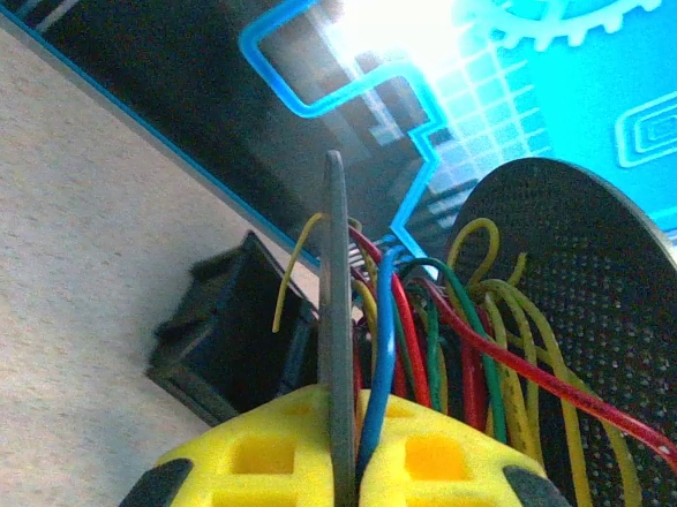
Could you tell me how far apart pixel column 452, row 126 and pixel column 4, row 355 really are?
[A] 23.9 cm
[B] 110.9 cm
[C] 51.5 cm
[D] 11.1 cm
C
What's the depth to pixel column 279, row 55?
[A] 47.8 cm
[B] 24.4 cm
A
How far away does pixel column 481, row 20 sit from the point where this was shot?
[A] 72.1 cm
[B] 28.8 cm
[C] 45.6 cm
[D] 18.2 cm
C
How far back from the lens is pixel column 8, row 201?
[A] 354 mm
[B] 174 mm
A
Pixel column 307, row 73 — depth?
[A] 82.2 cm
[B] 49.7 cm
B
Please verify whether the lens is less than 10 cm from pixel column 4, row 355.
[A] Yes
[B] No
B
